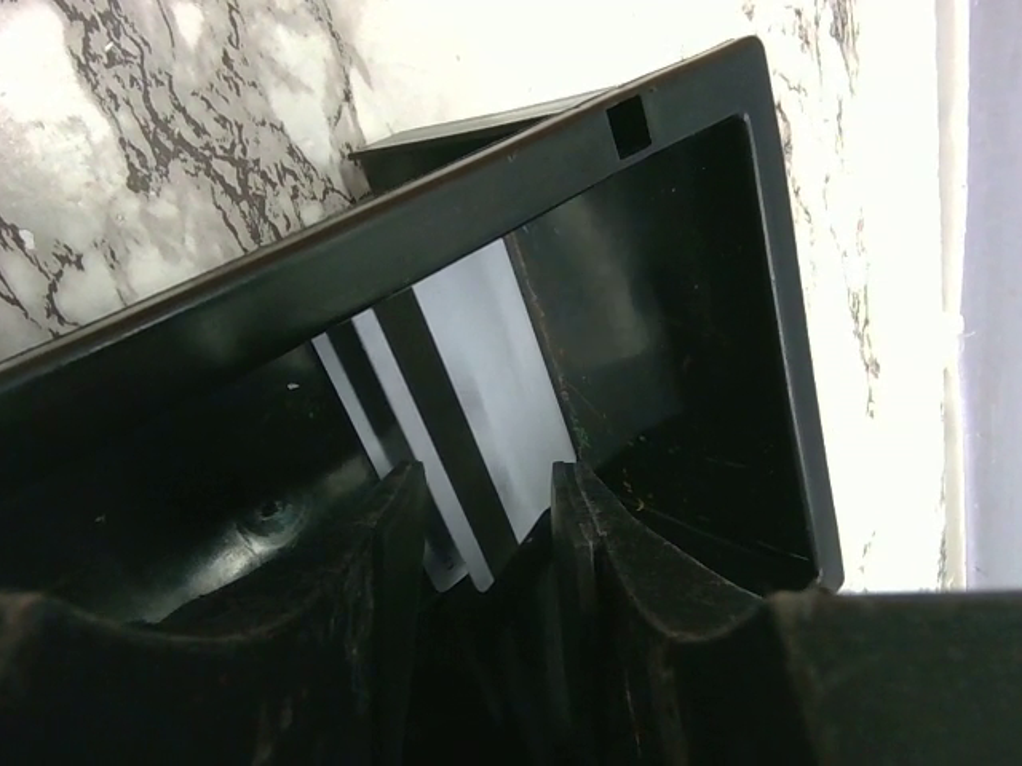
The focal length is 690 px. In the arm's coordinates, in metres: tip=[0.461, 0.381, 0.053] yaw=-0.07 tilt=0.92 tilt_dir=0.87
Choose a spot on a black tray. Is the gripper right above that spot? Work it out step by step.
Black tray: pixel (559, 168)
Where the gripper would land: (434, 450)
Gap right in the picture ~ -0.023 m (measured in the arm's xy plane; from this camera angle, the point appears right of the landing spot)
Gap up in the picture ~ 0.057 m
Picture right, in the arm's axes = (cos(yaw), sin(yaw)) = (cos(-0.07), sin(-0.07)) = (0.998, -0.070)
Picture up, in the arm's axes = (-sin(yaw), cos(yaw)) = (0.070, 0.998)
Move = gap right * picture right + gap up * picture up = -0.023 * (0.998, -0.070) + 0.057 * (0.070, 0.998) = (-0.019, 0.058) m
Target = tip + move = (0.461, 0.381) + (-0.019, 0.058) = (0.442, 0.439) m
Length of the move = sqrt((-0.019)**2 + 0.058**2) = 0.061 m
Lined up (within 0.02 m)? 0.061 >= 0.02, so no
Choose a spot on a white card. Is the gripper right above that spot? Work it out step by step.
White card: pixel (471, 385)
Where the gripper would land: (434, 450)
Gap right in the picture ~ 0.011 m
Gap up in the picture ~ 0.015 m
Picture right, in the arm's axes = (cos(yaw), sin(yaw)) = (cos(-0.07), sin(-0.07)) = (0.998, -0.070)
Picture up, in the arm's axes = (-sin(yaw), cos(yaw)) = (0.070, 0.998)
Move = gap right * picture right + gap up * picture up = 0.011 * (0.998, -0.070) + 0.015 * (0.070, 0.998) = (0.012, 0.014) m
Target = tip + move = (0.461, 0.381) + (0.012, 0.014) = (0.473, 0.395) m
Length of the move = sqrt(0.012**2 + 0.014**2) = 0.018 m
Lined up (within 0.02 m)? 0.018 < 0.02, so yes
